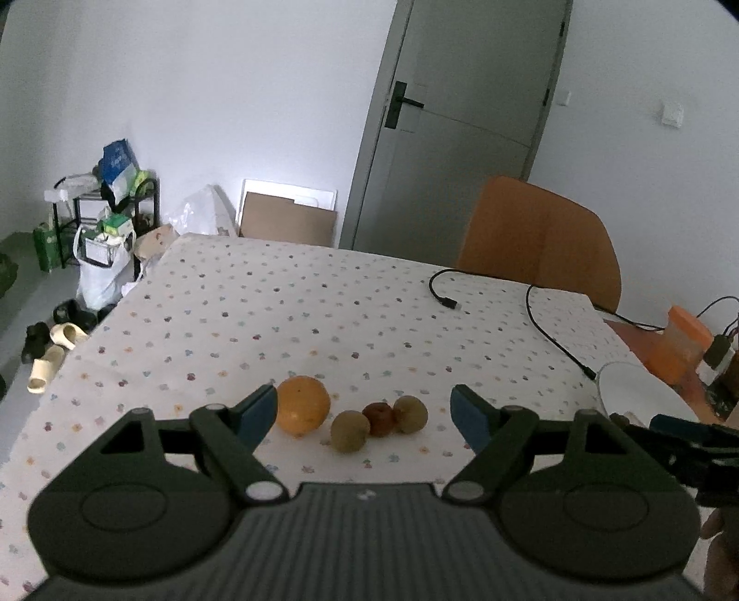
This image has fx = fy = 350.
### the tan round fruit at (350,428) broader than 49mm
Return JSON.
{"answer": false}

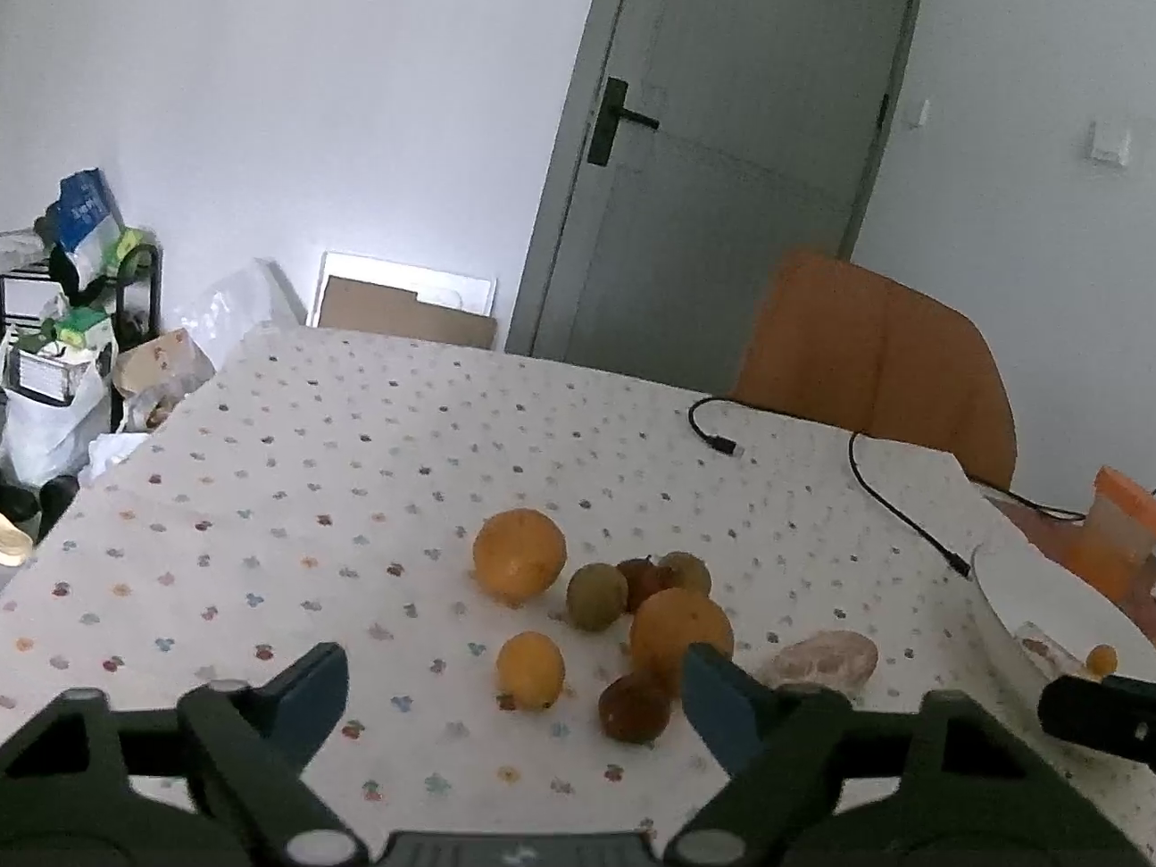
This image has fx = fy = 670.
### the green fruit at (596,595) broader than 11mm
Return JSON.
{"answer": true}

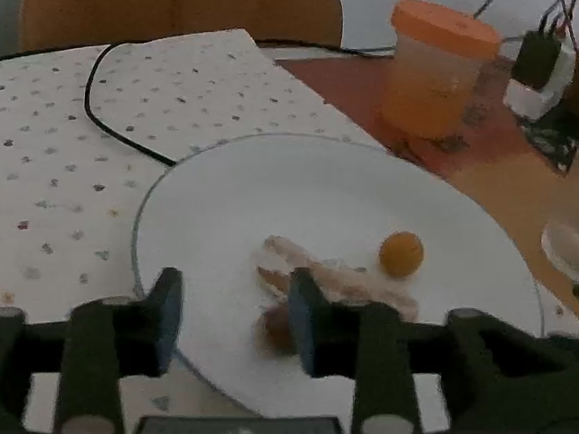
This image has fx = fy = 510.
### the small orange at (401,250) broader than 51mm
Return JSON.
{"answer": false}

